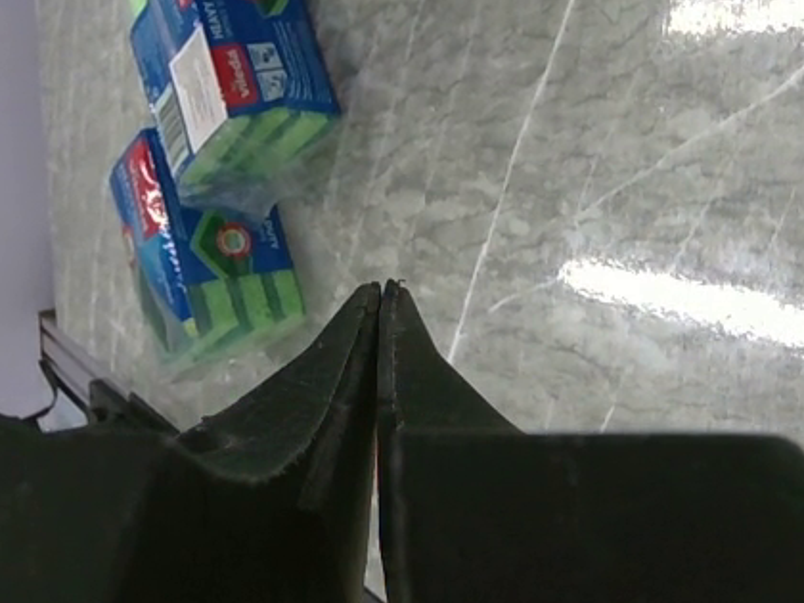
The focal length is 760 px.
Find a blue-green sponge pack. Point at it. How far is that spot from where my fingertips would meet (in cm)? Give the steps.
Where the fingertips would meet: at (382, 300), depth ≈ 14.9 cm
Blue-green sponge pack: at (217, 286), depth ≈ 38.5 cm
Ahead = object depth - fingertip depth = 38.5 - 14.9 = 23.6 cm
Right of the fingertips ≈ -9.3 cm
Down from the fingertips ≈ 2.2 cm
Total distance = √(ahead² + right² + down²) = √(23.6² + (-9.3)² + 2.2²) = 25.5 cm
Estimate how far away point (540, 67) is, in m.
0.271
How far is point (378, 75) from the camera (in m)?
0.343
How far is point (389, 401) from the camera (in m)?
0.086
